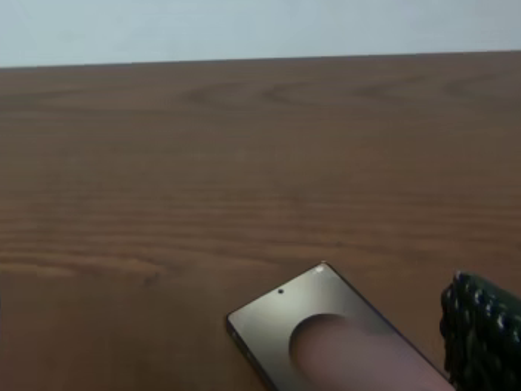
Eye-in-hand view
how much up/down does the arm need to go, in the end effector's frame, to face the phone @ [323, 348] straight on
14.9 centimetres down.
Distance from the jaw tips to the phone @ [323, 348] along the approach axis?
11.0 centimetres.
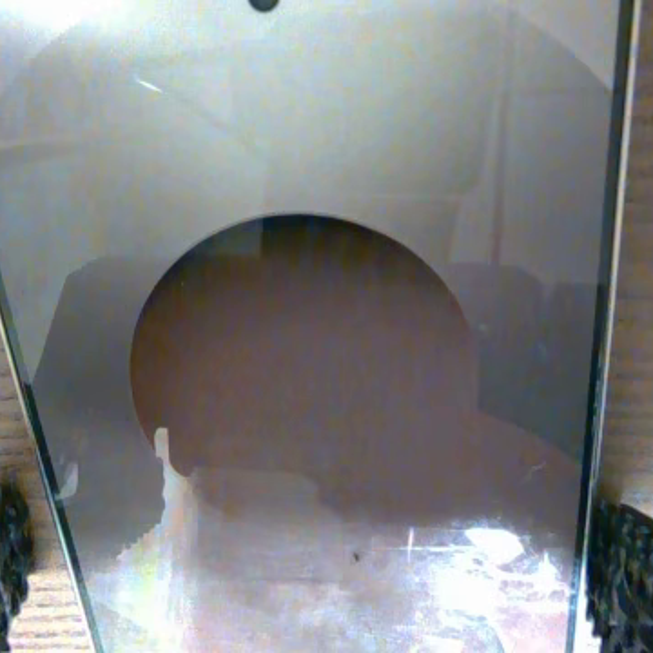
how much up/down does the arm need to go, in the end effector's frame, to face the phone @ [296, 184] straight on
5.7 centimetres up.
